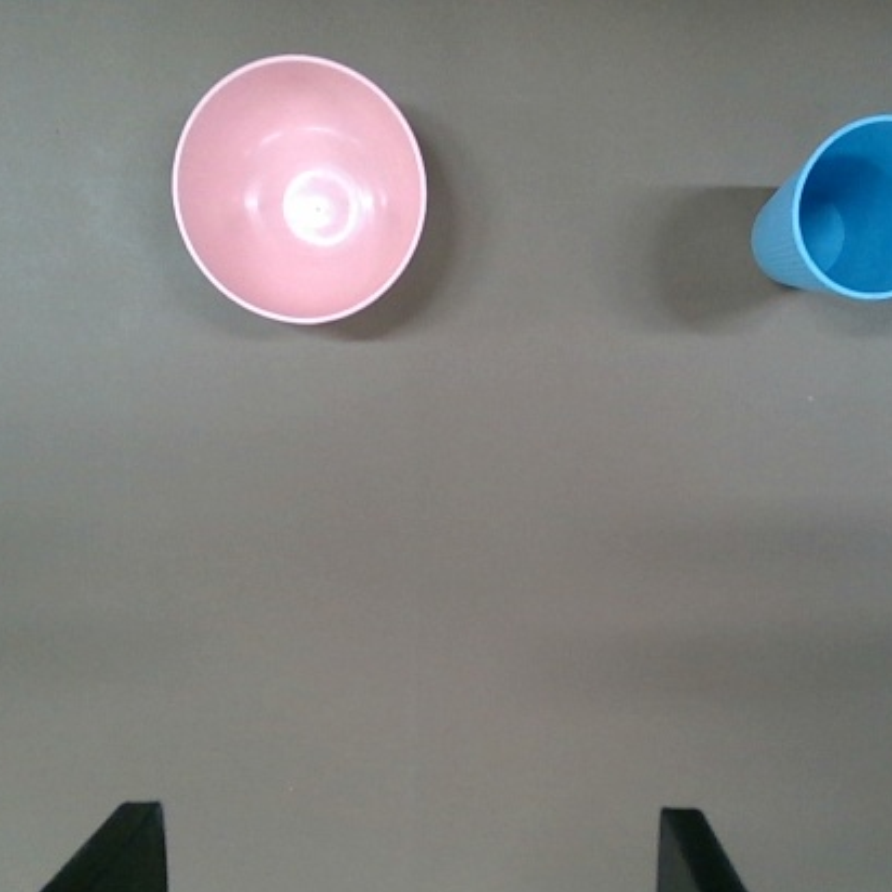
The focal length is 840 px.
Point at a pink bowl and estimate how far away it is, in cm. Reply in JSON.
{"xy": [299, 176], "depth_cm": 48.1}
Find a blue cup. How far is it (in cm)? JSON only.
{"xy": [867, 224], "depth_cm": 47.0}
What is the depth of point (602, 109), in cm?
48.3
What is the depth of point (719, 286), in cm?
50.2
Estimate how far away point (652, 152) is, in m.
0.487
